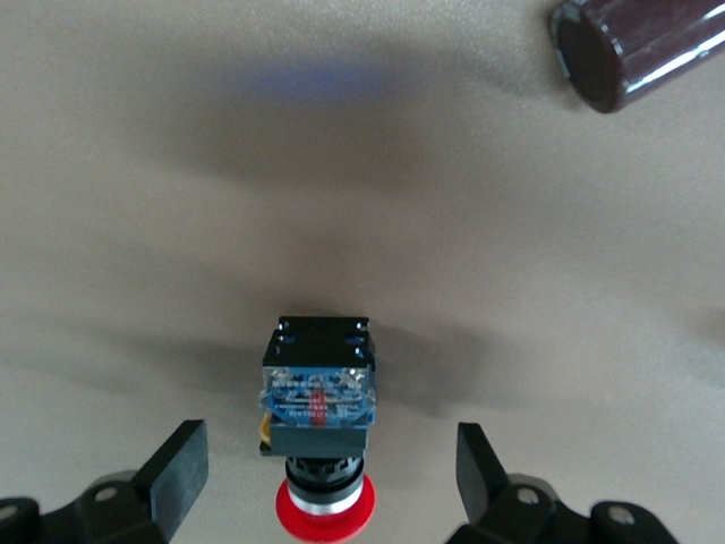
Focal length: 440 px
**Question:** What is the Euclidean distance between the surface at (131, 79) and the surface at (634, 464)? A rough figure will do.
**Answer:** Roughly 24 cm in a straight line.

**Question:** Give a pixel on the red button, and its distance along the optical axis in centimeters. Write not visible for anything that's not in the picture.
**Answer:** (320, 443), 14 cm

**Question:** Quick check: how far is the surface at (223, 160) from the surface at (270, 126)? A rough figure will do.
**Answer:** Just about 2 cm.

